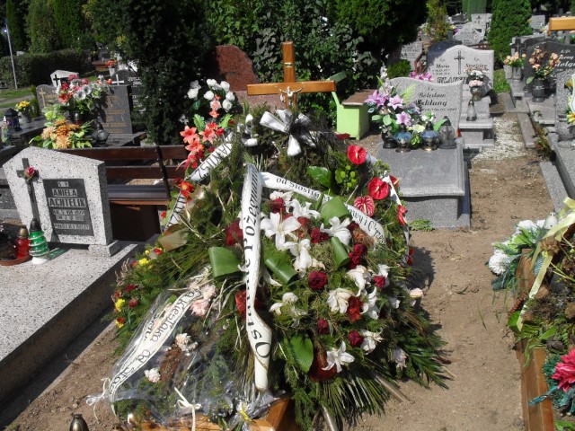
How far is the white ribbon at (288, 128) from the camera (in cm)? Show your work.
Edges: (265, 111), (301, 152)
True size: about 31.9 cm
Apparent size = sqrt((301 - 265)^2 + (152 - 111)^2) = 55 px
Focal length: about 580 px
Distance = focal length * true size / apparent size = 580 * 31.9 / 55 = 336.4 cm
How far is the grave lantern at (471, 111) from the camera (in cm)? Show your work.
Edges: (471, 99), (471, 121)
True size: about 27.2 cm
Apparent size = 121 - 99 = 22 px
Distance = focal length * true size / apparent size = 580 * 27.2 / 22 = 717.1 cm
